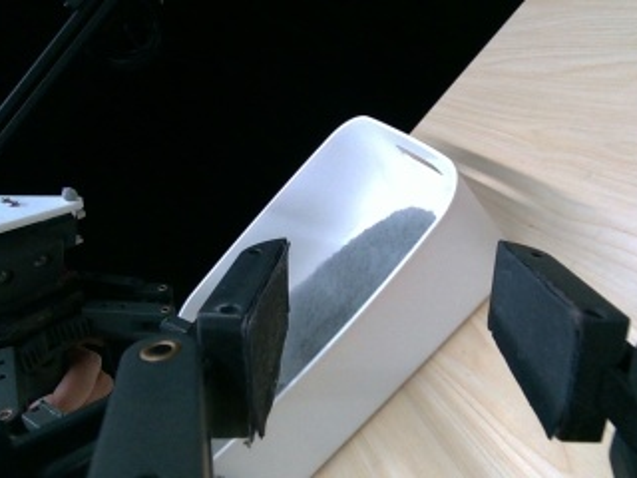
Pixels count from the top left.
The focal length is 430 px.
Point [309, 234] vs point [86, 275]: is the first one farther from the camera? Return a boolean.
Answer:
True
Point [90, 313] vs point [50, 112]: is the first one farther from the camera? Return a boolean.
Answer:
False
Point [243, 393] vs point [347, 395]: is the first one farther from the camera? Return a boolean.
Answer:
False
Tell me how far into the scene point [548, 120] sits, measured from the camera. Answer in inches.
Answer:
14.0 in
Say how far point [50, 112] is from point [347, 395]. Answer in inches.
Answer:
33.1 in
